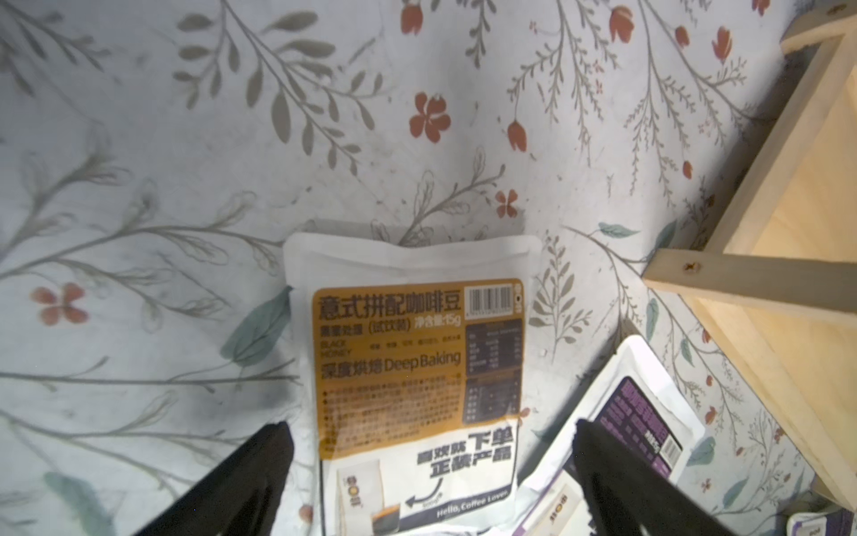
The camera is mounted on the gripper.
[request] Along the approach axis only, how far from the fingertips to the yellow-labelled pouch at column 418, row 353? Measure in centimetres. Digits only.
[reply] 2.0
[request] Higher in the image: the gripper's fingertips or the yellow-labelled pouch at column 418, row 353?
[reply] the yellow-labelled pouch at column 418, row 353
